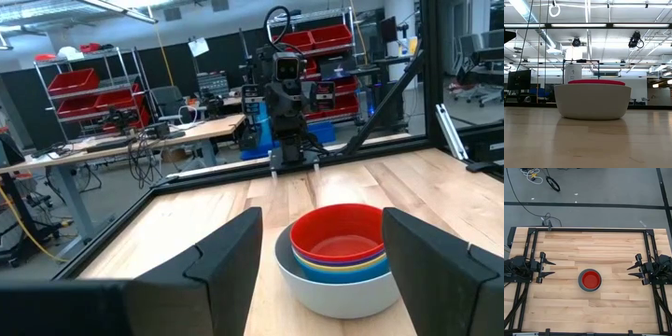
**Gripper needs to face the blue bowl @ (346, 274). What's the shift across and up/down? Report lengths in inches. Return JSON. Count right and up as positive.**
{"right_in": 1.4, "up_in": -5.3}

**how much further does the gripper need to advance to be level with the blue bowl @ (346, 274)
Report lengths in inches. Return JSON.**
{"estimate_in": 5.5}

**Compute the distance along the gripper's forward axis from the finger tips to the yellow bowl @ (317, 266). Report lengths in inches. Return JSON.**
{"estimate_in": 6.0}

**According to the camera on the gripper, do we move up or down to point at the yellow bowl @ (317, 266)? Return JSON.**
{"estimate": "down"}

